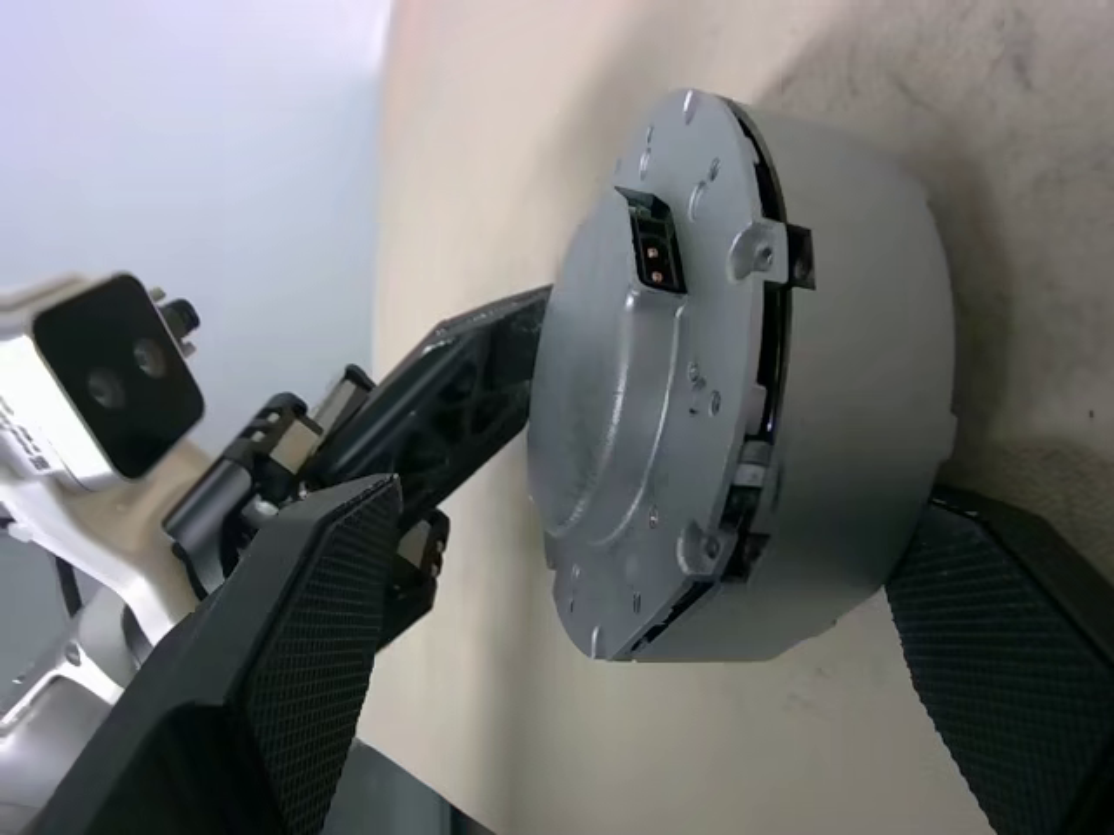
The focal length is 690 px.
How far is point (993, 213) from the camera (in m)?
0.088
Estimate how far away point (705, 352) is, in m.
0.081
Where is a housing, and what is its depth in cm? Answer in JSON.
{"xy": [836, 420], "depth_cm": 7.4}
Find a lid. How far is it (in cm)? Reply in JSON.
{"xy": [636, 437], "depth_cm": 9.2}
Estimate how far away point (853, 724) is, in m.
0.100
